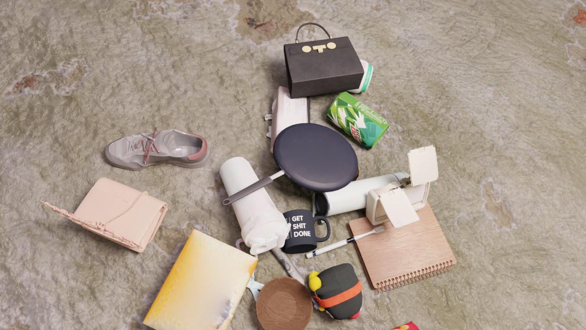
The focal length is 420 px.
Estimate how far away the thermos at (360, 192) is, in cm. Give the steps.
Edges: (315, 200), (408, 177)
Real size across the line of sight ~ 22.1 cm
Size in the image = sqrt((408 - 315)**2 + (200 - 177)**2) = 96 px
Depth = focal length * real size / size in the image = 420 * 22.1 / 96 = 96.7 cm
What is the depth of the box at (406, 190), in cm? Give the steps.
Edges: (366, 216), (435, 148)
Real size across the line of sight ~ 20.4 cm
Size in the image = sqrt((435 - 366)**2 + (216 - 148)**2) = 97 px
Depth = focal length * real size / size in the image = 420 * 20.4 / 97 = 88.3 cm
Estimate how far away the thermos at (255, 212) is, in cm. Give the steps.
Edges: (229, 159), (280, 247)
Real size across the line of sight ~ 21.9 cm
Size in the image = sqrt((280 - 229)**2 + (247 - 159)**2) = 102 px
Depth = focal length * real size / size in the image = 420 * 21.9 / 102 = 90.2 cm
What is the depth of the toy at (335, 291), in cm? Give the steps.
Edges: (340, 264), (340, 320)
Real size across the line of sight ~ 11.3 cm
Size in the image = 320 - 264 = 56 px
Depth = focal length * real size / size in the image = 420 * 11.3 / 56 = 84.8 cm
